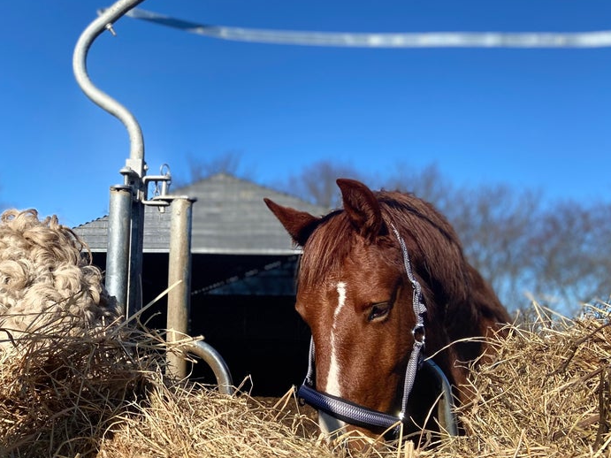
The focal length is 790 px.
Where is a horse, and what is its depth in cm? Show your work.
Position in the image: (386, 314)
Edges: (362, 184), (408, 436)
Size in the image = √((408 − 362)² + (436 − 184)²) = 256 px
True size ≈ 66.2 cm
Distance = focal length × true size ÷ size in the image = 790 × 66.2 ÷ 256 = 204.3 cm
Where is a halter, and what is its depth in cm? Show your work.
Position in the image: (411, 371)
Edges: (344, 421), (422, 286)
Size in the image = √((422 − 344)² + (421 − 286)²) = 156 px
True size ≈ 37.2 cm
Distance = focal length × true size ÷ size in the image = 790 × 37.2 ÷ 156 = 188.4 cm
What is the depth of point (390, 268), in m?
2.00
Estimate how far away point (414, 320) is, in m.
2.00
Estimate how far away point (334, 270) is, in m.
2.02
